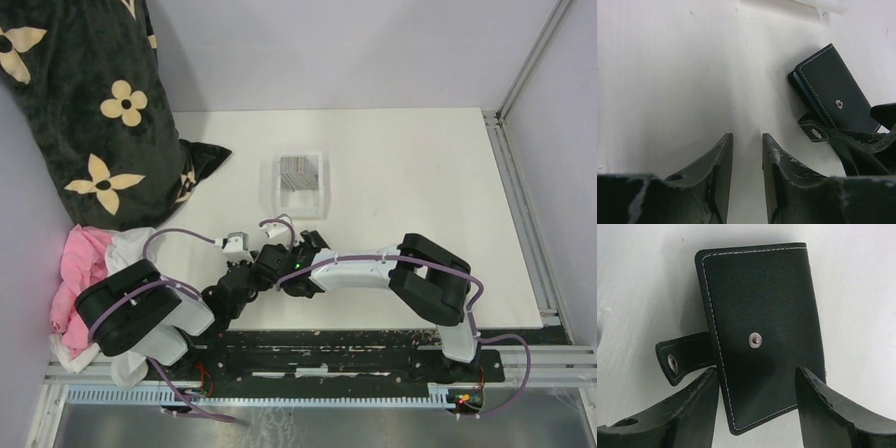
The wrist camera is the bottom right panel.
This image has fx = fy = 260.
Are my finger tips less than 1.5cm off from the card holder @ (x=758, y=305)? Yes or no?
no
